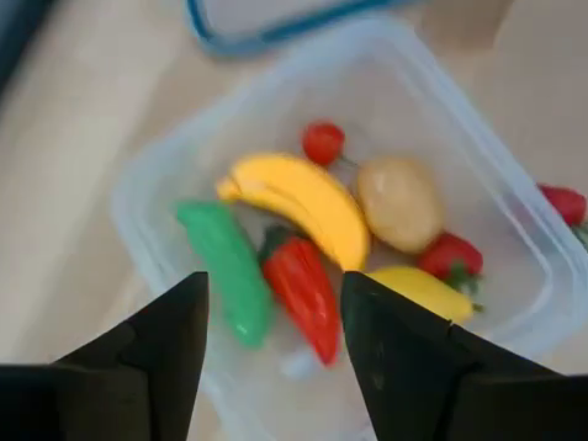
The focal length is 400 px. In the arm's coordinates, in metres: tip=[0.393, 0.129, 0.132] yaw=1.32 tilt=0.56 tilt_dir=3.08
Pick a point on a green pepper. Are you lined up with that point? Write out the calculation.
Green pepper: at (227, 266)
Spot straight below the gripper: (283, 298)
Error right in the image ≈ -0.030 m
Error up in the image ≈ 0.018 m
Image right, in the arm's axes = (cos(yaw), sin(yaw)) = (cos(1.32), sin(1.32)) = (0.248, 0.969)
Image up, in the arm's axes = (-sin(yaw), cos(yaw)) = (-0.969, 0.248)
Move = error right × image right + error up × image up = -0.030 × (0.248, 0.969) + 0.018 × (-0.969, 0.248) = (-0.025, -0.025) m
New position = tip + move = (0.393, 0.129) + (-0.025, -0.025) = (0.368, 0.104) m
Length of the move = √((-0.025)² + (-0.025)²) = 0.035 m
Lined up (within 0.02 m)? 0.035 ≥ 0.02, so no
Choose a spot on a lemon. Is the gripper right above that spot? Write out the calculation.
Lemon: at (420, 291)
Spot straight below the gripper: (283, 298)
Error right in the image ≈ 0.068 m
Error up in the image ≈ 0.003 m
Image right, in the arm's axes = (cos(yaw), sin(yaw)) = (cos(1.32), sin(1.32)) = (0.248, 0.969)
Image up, in the arm's axes = (-sin(yaw), cos(yaw)) = (-0.969, 0.248)
Move = error right × image right + error up × image up = 0.068 × (0.248, 0.969) + 0.003 × (-0.969, 0.248) = (0.014, 0.067) m
New position = tip + move = (0.393, 0.129) + (0.014, 0.067) = (0.407, 0.196) m
Length of the move = √(0.014² + 0.067²) = 0.068 m
Lined up (within 0.02 m)? 0.068 ≥ 0.02, so no
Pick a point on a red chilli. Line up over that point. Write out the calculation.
Red chilli: at (303, 293)
Spot straight below the gripper: (283, 298)
Error right in the image ≈ 0.012 m
Error up in the image ≈ 0.003 m
Image right, in the arm's axes = (cos(yaw), sin(yaw)) = (cos(1.32), sin(1.32)) = (0.248, 0.969)
Image up, in the arm's axes = (-sin(yaw), cos(yaw)) = (-0.969, 0.248)
Move = error right × image right + error up × image up = 0.012 × (0.248, 0.969) + 0.003 × (-0.969, 0.248) = (0.000, 0.012) m
New position = tip + move = (0.393, 0.129) + (0.000, 0.012) = (0.393, 0.141) m
Length of the move = √(0.000² + 0.012²) = 0.012 m
Lined up already (within 0.02 m)? 0.012 < 0.02, so yes
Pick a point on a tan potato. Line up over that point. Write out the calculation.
Tan potato: at (400, 201)
Spot straight below the gripper: (283, 298)
Error right in the image ≈ 0.062 m
Error up in the image ≈ 0.050 m
Image right, in the arm's axes = (cos(yaw), sin(yaw)) = (cos(1.32), sin(1.32)) = (0.248, 0.969)
Image up, in the arm's axes = (-sin(yaw), cos(yaw)) = (-0.969, 0.248)
Move = error right × image right + error up × image up = 0.062 × (0.248, 0.969) + 0.050 × (-0.969, 0.248) = (-0.033, 0.072) m
New position = tip + move = (0.393, 0.129) + (-0.033, 0.072) = (0.360, 0.201) m
Length of the move = √((-0.033)² + 0.072²) = 0.079 m
Lined up already (within 0.02 m)? 0.079 ≥ 0.02, so no
